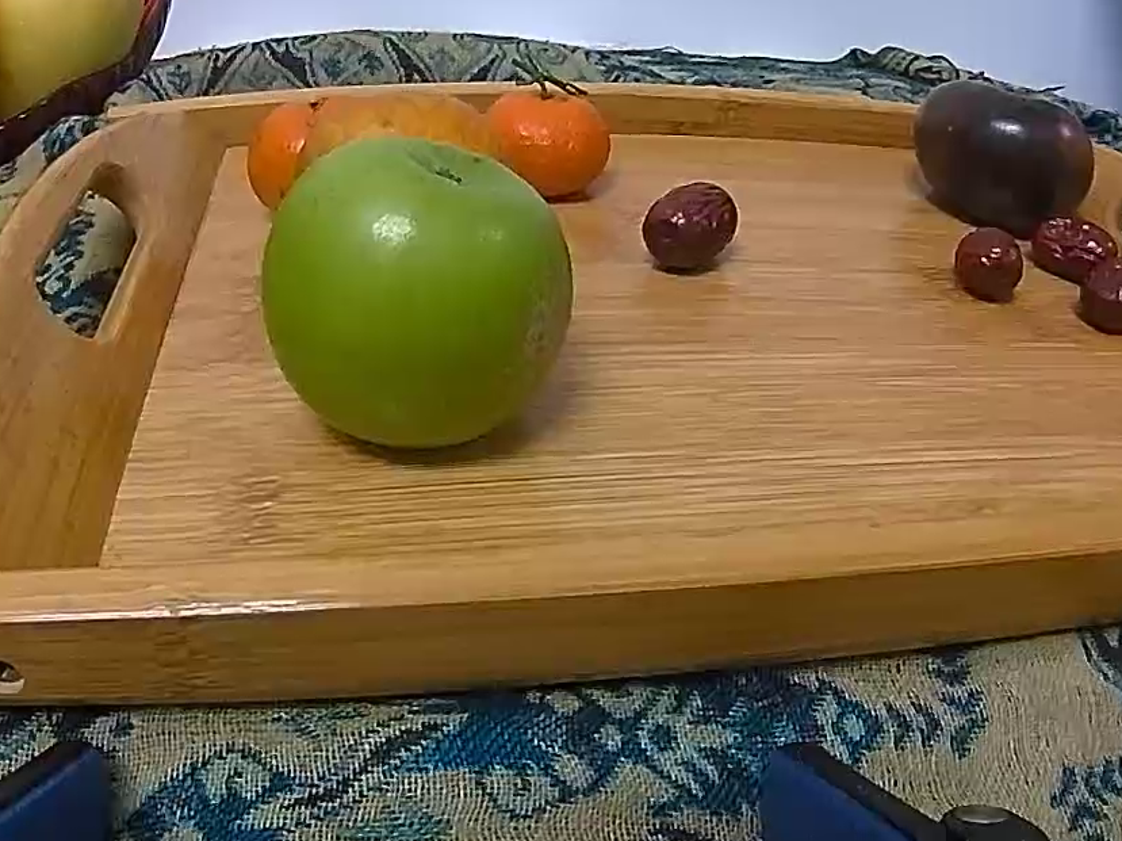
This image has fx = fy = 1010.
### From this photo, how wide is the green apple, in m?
Maybe 0.057 m.

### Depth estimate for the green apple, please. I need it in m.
Approximately 0.172 m.

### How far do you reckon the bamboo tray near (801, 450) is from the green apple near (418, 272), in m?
It comes to 0.092 m.

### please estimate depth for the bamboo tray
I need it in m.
Its depth is about 0.205 m.

